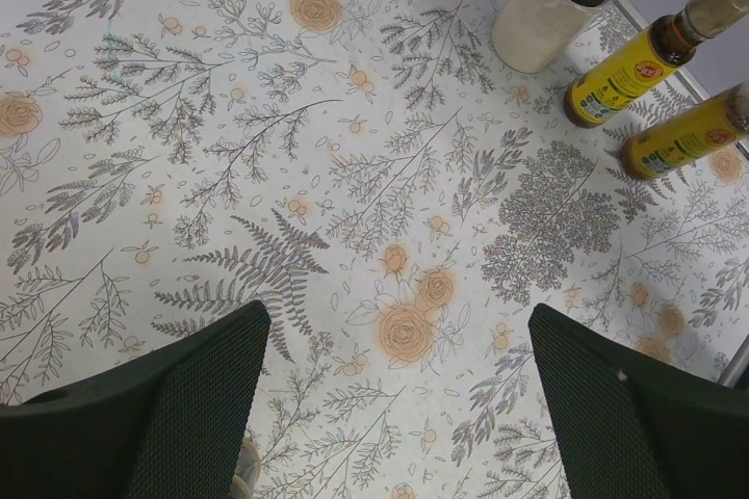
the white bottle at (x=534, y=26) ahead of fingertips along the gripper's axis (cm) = 27.4
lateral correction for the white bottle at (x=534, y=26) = right
